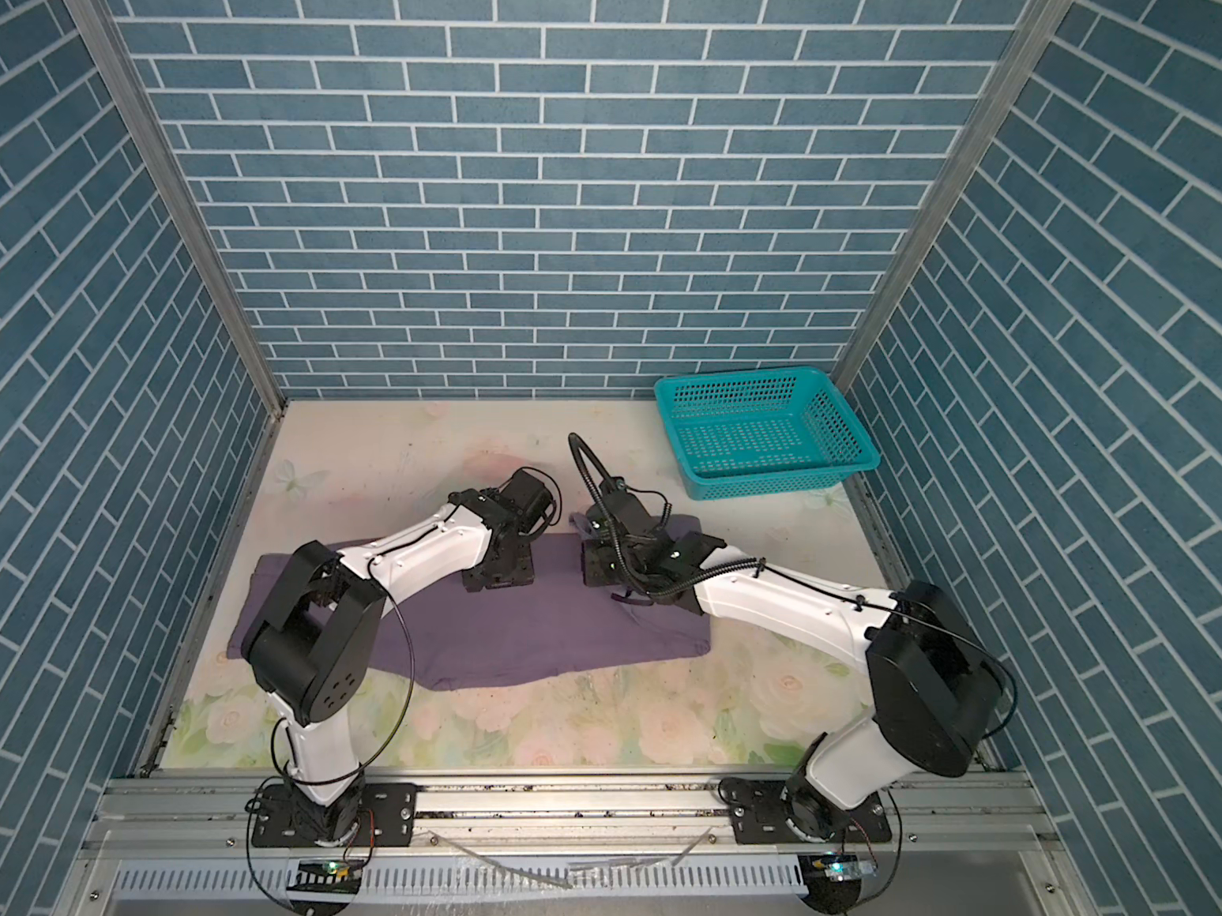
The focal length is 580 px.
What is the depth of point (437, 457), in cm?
114.2
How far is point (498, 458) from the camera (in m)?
1.141
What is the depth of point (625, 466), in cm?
114.4
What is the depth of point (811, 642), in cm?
52.1
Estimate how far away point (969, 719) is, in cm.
45.5
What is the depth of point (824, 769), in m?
0.625
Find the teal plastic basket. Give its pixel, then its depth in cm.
(736, 449), 115.9 cm
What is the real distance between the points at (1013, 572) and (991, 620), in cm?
8.7
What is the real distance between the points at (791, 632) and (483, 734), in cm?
47.8
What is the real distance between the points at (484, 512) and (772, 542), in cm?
60.2
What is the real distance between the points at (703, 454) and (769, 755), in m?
0.541
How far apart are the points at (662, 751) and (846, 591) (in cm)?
42.3
